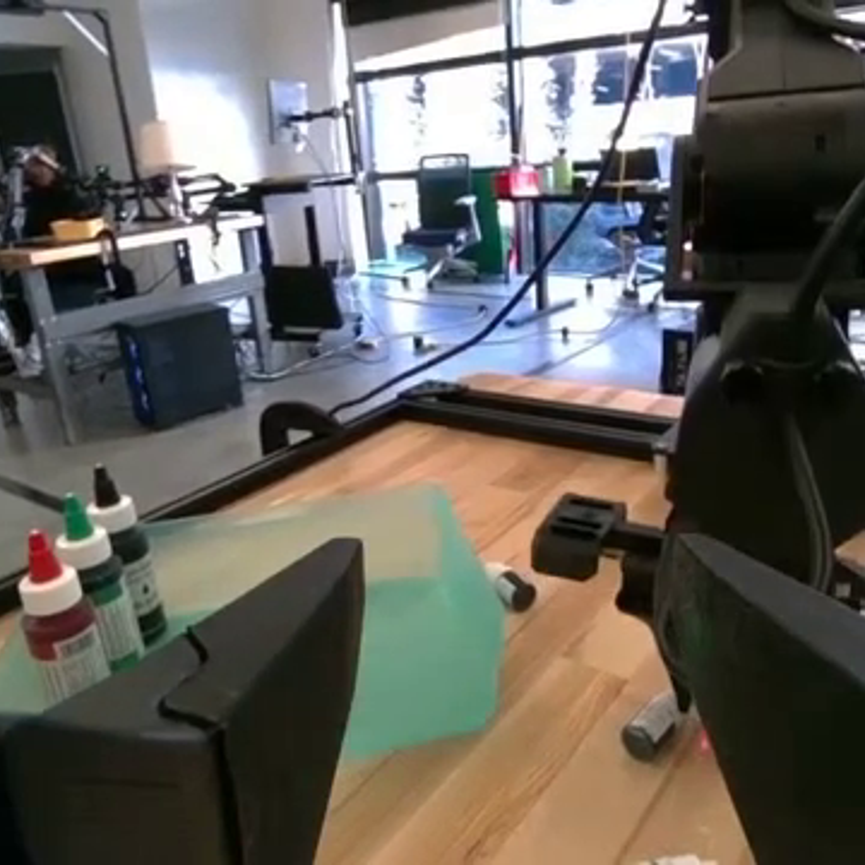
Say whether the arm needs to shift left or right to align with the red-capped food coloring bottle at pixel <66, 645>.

left

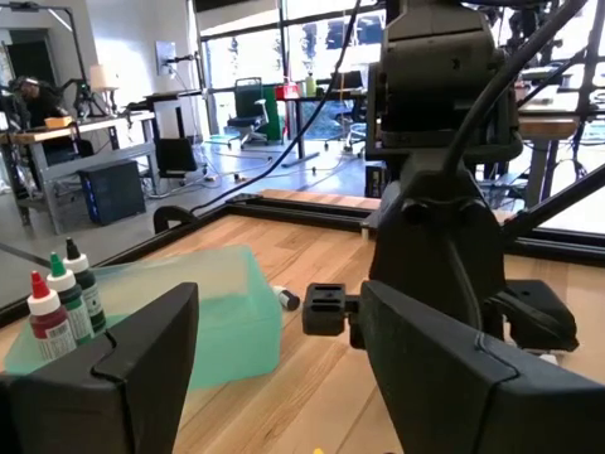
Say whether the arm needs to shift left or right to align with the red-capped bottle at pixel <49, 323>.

left

